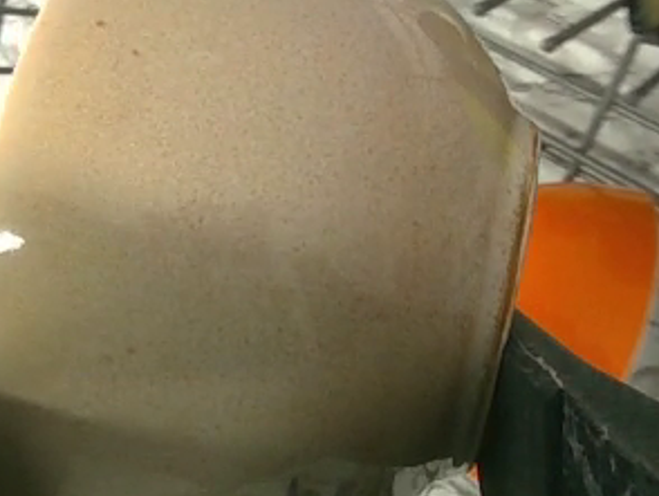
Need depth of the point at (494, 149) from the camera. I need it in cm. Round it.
Roughly 12 cm.
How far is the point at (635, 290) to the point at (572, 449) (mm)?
About 165 mm.
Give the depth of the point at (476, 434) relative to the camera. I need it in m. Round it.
The camera is 0.13 m from the point at (476, 434).
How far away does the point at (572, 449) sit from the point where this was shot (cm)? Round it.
10 cm or so.
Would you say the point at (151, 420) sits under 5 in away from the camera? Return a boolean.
true
